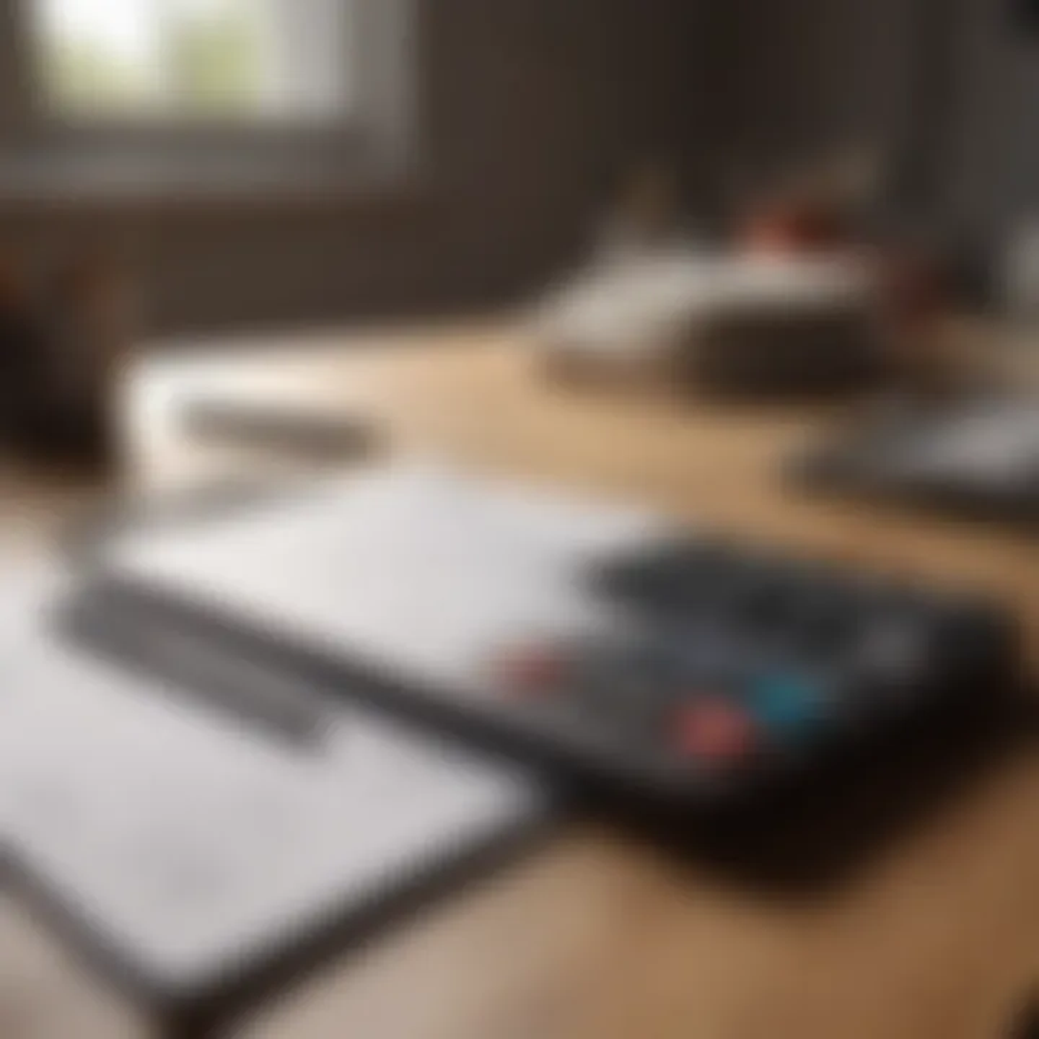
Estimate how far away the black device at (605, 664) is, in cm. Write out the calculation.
Endpoints: (125, 532), (912, 736)
Actual span ≈ 30.9 cm
Span in the image = √((912 - 125)² + (736 - 532)²) = 813 px
Focal length ≈ 1630 px
Distance = focal length · actual span / span in the image = 1630 · 30.9 / 813 = 62.0 cm
